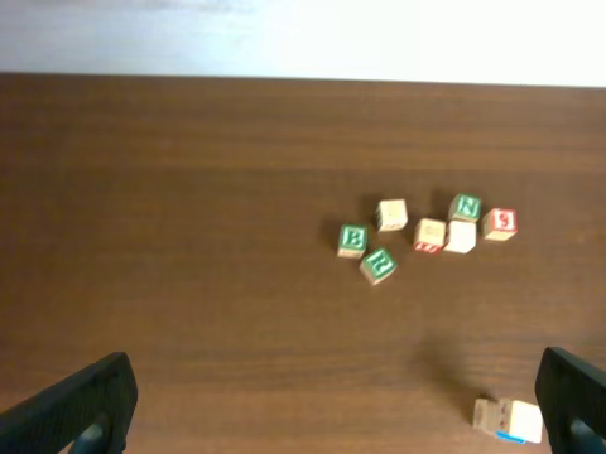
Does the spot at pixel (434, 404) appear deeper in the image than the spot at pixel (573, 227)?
no
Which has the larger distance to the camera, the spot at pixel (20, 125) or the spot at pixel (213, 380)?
the spot at pixel (20, 125)
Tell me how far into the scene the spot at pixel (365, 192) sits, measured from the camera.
0.538 m
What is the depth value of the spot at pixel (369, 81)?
0.601 m
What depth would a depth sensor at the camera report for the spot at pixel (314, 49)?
0.549 m
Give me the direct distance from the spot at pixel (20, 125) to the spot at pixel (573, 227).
0.753 m
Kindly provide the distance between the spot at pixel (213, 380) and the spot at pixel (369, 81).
0.455 m
